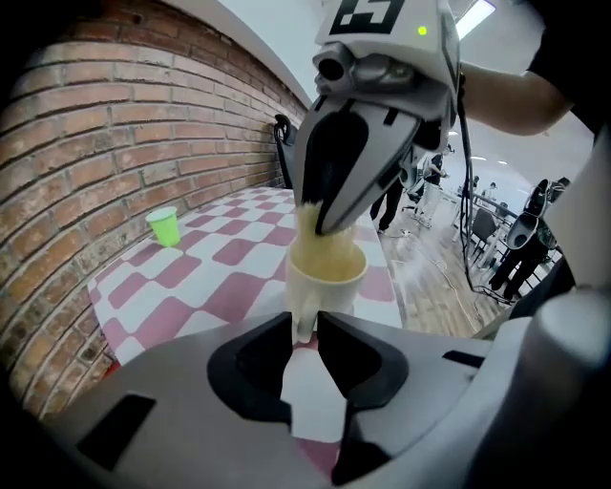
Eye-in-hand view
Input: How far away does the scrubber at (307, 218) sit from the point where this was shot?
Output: 11.0 centimetres or so.
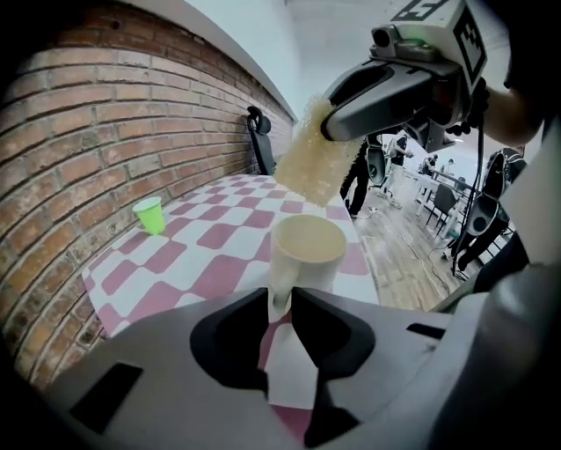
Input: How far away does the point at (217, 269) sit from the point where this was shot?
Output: 20.3 centimetres or so.
